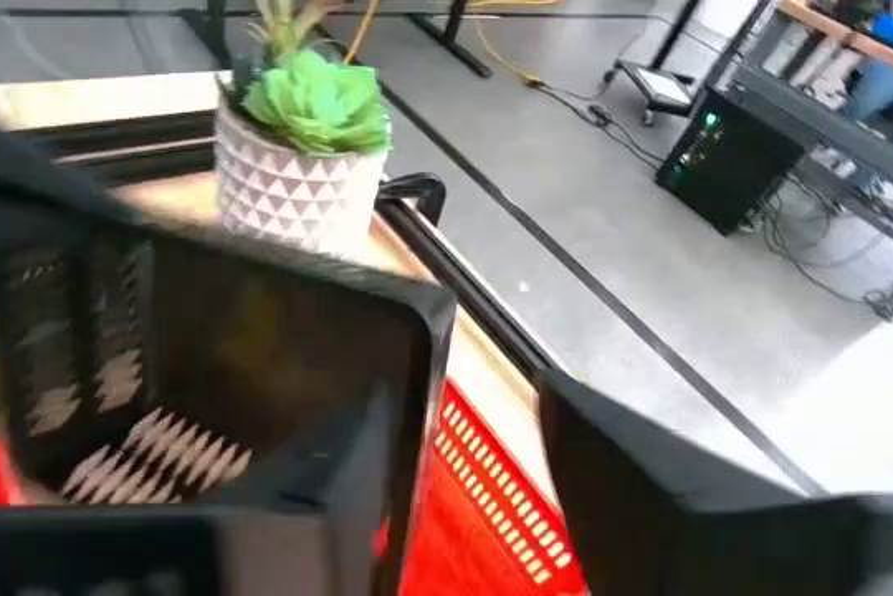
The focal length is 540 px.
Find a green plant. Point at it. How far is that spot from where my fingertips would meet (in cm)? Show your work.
Where the fingertips would meet: at (470, 391), depth ≈ 10.9 cm
Green plant: at (305, 96), depth ≈ 36.4 cm
Forward = object depth - fingertip depth = 36.4 - 10.9 = 25.5 cm
Right of the fingertips ≈ -8.7 cm
Down from the fingertips ≈ -15.5 cm
Straight-line distance = √(forward² + right² + down²) = √(25.5² + (-8.7)² + (-15.5)²) = 31.1 cm
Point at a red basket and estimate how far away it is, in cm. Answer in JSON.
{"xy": [490, 543], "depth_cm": 34.5}
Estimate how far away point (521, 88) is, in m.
3.035
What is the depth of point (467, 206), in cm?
211.5
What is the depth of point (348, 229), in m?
0.435
